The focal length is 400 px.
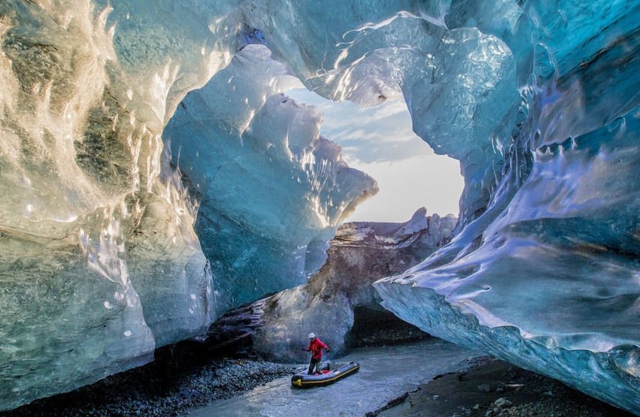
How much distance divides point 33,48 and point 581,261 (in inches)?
221

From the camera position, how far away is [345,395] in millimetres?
7256

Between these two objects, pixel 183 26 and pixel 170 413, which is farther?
pixel 170 413

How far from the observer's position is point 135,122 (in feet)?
17.7

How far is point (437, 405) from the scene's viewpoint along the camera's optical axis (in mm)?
5645

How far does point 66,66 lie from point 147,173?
2017 millimetres

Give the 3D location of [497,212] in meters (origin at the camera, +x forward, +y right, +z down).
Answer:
(6.15, 2.65, 0.04)

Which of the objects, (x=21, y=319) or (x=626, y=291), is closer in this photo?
(x=626, y=291)

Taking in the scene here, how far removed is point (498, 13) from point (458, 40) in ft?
4.76

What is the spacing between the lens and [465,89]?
6.82 metres

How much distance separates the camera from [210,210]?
9.08 metres

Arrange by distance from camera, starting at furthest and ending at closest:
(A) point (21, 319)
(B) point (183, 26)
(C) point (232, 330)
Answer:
(C) point (232, 330) → (B) point (183, 26) → (A) point (21, 319)

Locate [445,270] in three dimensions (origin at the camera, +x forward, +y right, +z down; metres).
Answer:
(5.35, 1.63, 0.80)

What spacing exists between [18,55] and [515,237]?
5432 mm

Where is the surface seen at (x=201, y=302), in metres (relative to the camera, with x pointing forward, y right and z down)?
(8.23, -2.44, 1.92)

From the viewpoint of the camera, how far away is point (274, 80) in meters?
8.37

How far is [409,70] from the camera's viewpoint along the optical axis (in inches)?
273

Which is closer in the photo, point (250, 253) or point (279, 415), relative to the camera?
point (279, 415)

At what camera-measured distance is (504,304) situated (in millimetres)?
3849

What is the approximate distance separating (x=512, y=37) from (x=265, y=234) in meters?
6.42

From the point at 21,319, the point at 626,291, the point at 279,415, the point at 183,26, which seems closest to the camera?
the point at 626,291

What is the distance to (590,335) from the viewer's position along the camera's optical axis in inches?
112

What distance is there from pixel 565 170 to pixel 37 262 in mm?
5490
